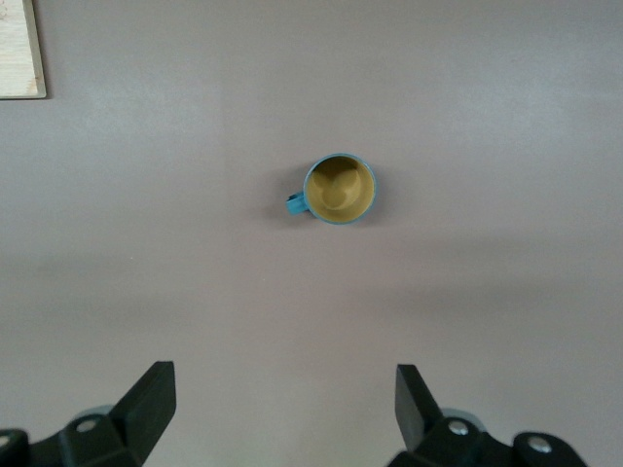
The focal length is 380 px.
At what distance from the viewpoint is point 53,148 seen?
1.670 ft

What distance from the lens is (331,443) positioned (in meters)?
0.606

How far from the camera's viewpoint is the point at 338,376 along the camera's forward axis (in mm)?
582

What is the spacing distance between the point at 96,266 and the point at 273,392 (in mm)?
325

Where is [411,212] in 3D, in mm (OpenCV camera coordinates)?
(137, -32, 532)

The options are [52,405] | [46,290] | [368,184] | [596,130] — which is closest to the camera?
[368,184]

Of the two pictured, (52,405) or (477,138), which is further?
(52,405)

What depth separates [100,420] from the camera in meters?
0.107

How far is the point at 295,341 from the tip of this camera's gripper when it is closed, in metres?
0.419

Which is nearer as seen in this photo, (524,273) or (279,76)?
(279,76)

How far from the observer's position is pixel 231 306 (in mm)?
557

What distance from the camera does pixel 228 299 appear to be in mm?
555

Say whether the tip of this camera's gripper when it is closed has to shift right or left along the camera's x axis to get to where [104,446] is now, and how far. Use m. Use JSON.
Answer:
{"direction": "left", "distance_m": 0.044}

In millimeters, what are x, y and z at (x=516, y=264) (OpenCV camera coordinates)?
(297, 43, 549)

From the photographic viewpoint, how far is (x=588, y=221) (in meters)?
0.537

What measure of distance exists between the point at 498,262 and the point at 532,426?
0.289 meters

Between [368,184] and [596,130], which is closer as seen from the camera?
[368,184]

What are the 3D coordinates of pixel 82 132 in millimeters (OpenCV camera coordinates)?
(-314, -139, 505)

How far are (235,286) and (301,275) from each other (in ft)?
0.322

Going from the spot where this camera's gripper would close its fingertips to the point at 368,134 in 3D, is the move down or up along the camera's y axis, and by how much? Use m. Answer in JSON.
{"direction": "up", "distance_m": 0.196}

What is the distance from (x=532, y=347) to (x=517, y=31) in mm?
455

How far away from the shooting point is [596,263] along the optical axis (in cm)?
55.0

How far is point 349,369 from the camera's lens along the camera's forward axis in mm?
580

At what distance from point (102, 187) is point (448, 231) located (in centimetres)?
49.0

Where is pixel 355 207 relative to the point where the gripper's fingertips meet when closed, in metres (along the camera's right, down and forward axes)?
(0.066, -0.096, 0.333)

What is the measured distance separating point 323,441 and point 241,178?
0.436 meters

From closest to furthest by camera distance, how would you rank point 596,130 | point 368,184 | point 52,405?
1. point 368,184
2. point 596,130
3. point 52,405
